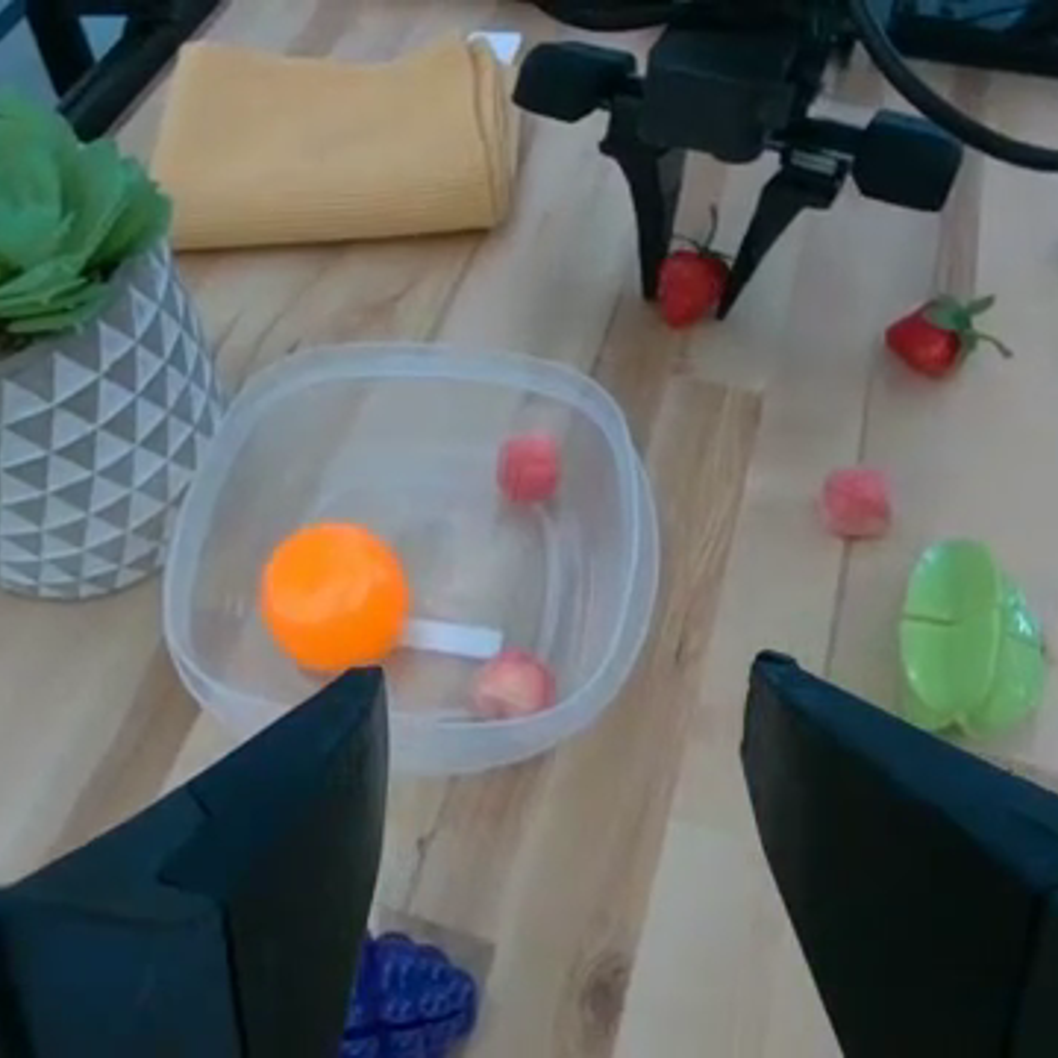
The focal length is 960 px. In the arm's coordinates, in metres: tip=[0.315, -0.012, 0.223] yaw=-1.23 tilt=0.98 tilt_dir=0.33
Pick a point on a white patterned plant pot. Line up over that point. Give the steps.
White patterned plant pot: pixel (33, 451)
Going straight down, the gripper lands at: (497, 1037)
Gap right in the picture ≈ -0.152 m
Gap up in the picture ≈ 0.159 m
Picture right, in the arm's axes = (cos(yaw), sin(yaw)) = (cos(-1.23), sin(-1.23)) = (0.334, -0.942)
Picture up, in the arm's axes = (-sin(yaw), cos(yaw)) = (0.942, 0.334)
Move = gap right · picture right + gap up · picture up = -0.152 · (0.334, -0.942) + 0.159 · (0.942, 0.334) = (0.099, 0.196) m
Target = tip + move = (0.315, -0.012) + (0.099, 0.196) = (0.414, 0.184) m
Distance to move = √(0.099² + 0.196²) = 0.220 m
Lined up already (within 0.02 m)? 0.220 ≥ 0.02, so no
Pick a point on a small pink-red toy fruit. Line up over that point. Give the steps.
Small pink-red toy fruit: pixel (515, 677)
Going straight down, the gripper lands at: (497, 1037)
Gap right in the picture ≈ 0.008 m
Gap up in the picture ≈ 0.113 m
Picture right, in the arm's axes = (cos(yaw), sin(yaw)) = (cos(-1.23), sin(-1.23)) = (0.334, -0.942)
Picture up, in the arm's axes = (-sin(yaw), cos(yaw)) = (0.942, 0.334)
Move = gap right · picture right + gap up · picture up = 0.008 · (0.334, -0.942) + 0.113 · (0.942, 0.334) = (0.109, 0.030) m
Target = tip + move = (0.315, -0.012) + (0.109, 0.030) = (0.424, 0.018) m
Distance to move = √(0.109² + 0.030²) = 0.113 m
Lined up already (within 0.02 m)? 0.113 ≥ 0.02, so no
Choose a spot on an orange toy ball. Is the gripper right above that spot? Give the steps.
Orange toy ball: pixel (333, 586)
Going straight down, the gripper lands at: (497, 1037)
Gap right in the picture ≈ -0.056 m
Gap up in the picture ≈ 0.133 m
Picture right, in the arm's axes = (cos(yaw), sin(yaw)) = (cos(-1.23), sin(-1.23)) = (0.334, -0.942)
Picture up, in the arm's axes = (-sin(yaw), cos(yaw)) = (0.942, 0.334)
Move = gap right · picture right + gap up · picture up = -0.056 · (0.334, -0.942) + 0.133 · (0.942, 0.334) = (0.107, 0.097) m
Target = tip + move = (0.315, -0.012) + (0.107, 0.097) = (0.422, 0.085) m
Distance to move = √(0.107² + 0.097²) = 0.144 m
Lined up (within 0.02 m)? 0.144 ≥ 0.02, so no
